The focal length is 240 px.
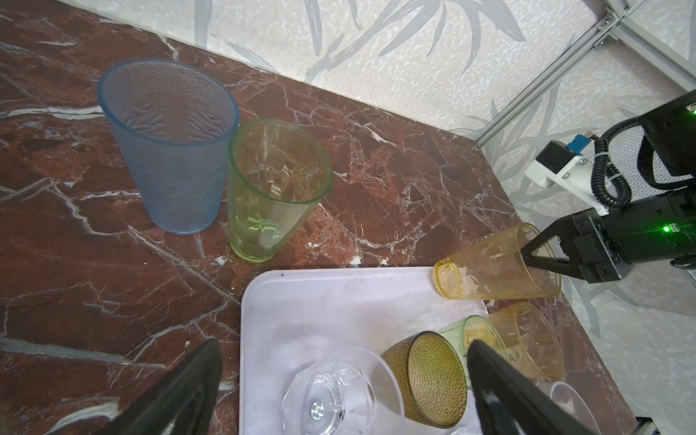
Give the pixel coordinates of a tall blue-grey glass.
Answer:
(169, 150)

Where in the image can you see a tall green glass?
(271, 196)

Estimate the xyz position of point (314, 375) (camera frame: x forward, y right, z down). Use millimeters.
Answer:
(200, -25, 122)

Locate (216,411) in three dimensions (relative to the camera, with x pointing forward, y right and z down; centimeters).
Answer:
(21.0, -11.2, 15.7)

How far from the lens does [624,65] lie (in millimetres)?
560

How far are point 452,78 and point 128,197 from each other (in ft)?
2.291

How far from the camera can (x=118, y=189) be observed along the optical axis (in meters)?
0.257

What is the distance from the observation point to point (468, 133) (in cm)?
81.1

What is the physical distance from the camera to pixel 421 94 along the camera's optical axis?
25.34 inches

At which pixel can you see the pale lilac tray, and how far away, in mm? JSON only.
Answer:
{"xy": [320, 301], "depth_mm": 296}

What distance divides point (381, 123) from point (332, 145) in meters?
0.179

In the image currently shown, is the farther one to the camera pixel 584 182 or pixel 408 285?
pixel 408 285

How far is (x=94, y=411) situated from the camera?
0.180 m

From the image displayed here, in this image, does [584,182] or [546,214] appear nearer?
[584,182]

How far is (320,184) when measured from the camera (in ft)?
0.702

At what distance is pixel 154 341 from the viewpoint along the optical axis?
0.699 feet

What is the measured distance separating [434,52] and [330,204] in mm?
441

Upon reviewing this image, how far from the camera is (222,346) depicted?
234 mm

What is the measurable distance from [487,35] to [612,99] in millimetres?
334

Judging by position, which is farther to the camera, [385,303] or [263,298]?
[385,303]
